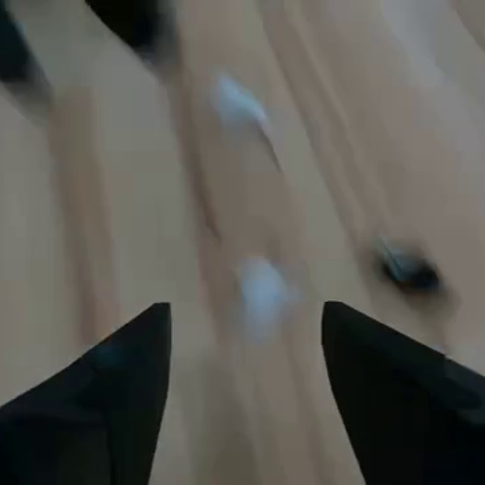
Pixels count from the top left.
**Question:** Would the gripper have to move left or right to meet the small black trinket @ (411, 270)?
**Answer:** Right

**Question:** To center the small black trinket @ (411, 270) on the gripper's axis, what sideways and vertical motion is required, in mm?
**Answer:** Right 86 millimeters and down 27 millimeters

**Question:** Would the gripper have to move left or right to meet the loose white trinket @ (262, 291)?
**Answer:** Right

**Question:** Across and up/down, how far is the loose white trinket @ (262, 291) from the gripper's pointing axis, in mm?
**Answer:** Right 17 millimeters and down 37 millimeters

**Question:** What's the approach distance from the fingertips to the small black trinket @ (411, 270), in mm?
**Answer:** 89 millimeters

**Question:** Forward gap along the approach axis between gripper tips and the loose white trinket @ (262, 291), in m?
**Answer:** 0.088 meters

